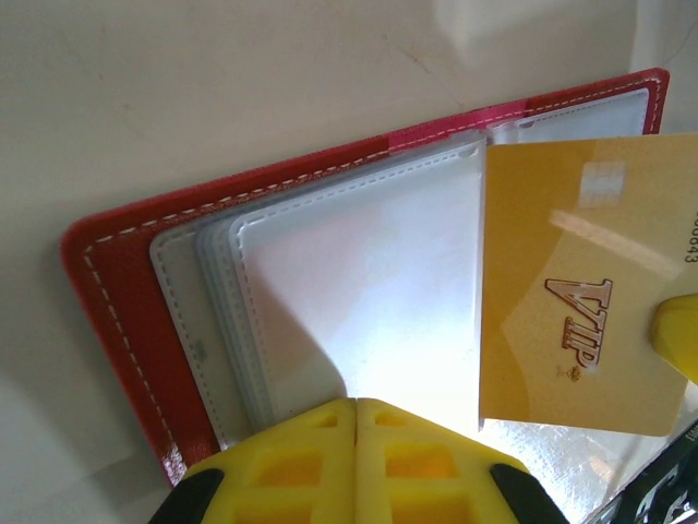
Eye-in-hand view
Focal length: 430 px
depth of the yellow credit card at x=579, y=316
Around 105 mm.
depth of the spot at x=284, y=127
Around 75 mm.
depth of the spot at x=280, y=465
Around 72 mm.
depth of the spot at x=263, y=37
Around 68 mm.
